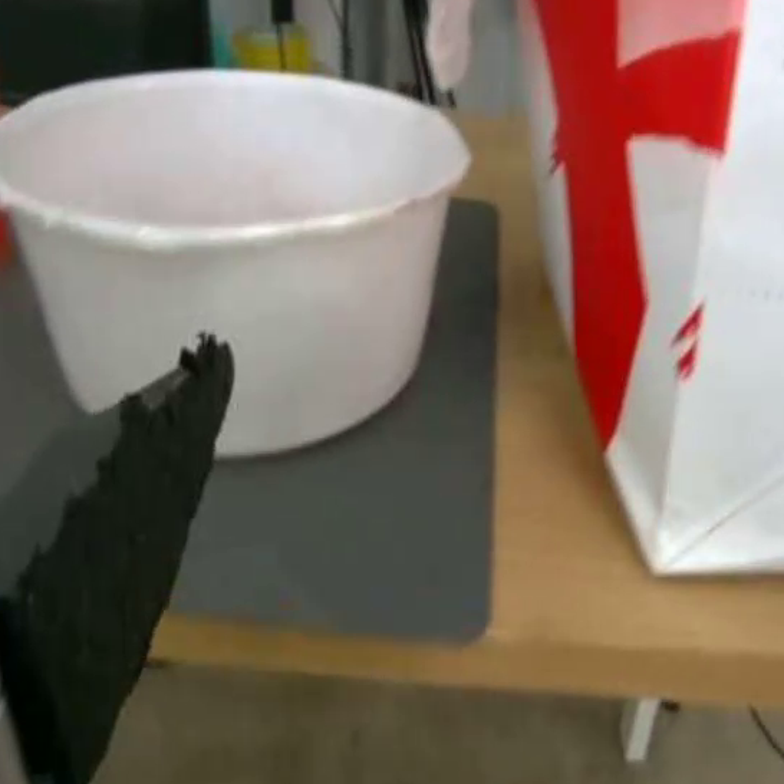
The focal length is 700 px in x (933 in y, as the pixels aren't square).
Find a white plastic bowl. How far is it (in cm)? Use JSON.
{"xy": [177, 249], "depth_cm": 25.8}
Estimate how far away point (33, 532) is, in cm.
7.7
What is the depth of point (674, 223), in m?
0.258
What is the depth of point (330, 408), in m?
0.325
